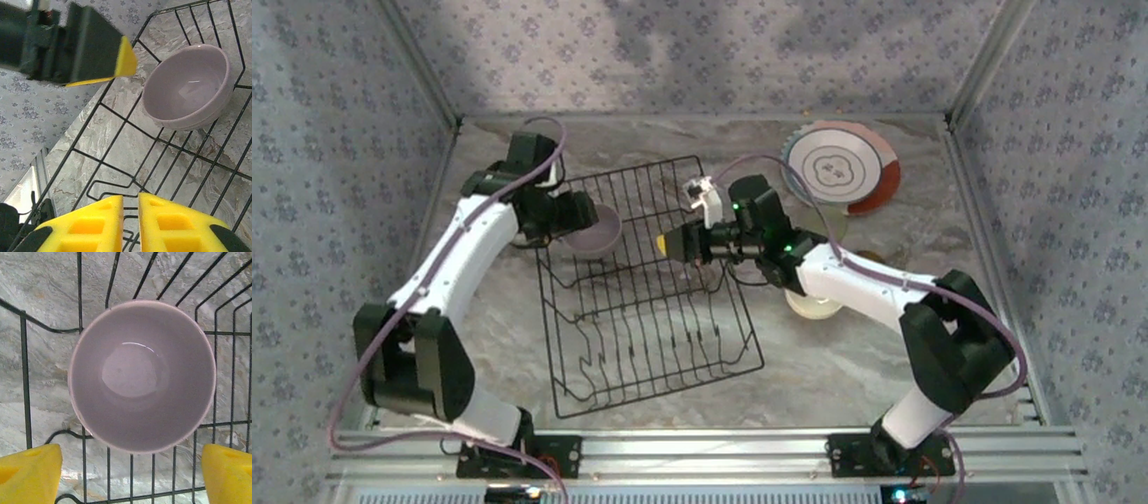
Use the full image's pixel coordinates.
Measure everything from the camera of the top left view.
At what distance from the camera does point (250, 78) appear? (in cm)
Close to 28.9cm.

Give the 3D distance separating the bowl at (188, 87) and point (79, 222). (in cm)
The distance is about 26.4cm.

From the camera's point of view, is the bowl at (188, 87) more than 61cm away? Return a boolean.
false

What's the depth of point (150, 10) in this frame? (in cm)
60.7cm.

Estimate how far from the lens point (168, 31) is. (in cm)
48.7cm from the camera.

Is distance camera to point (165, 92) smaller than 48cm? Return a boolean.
true

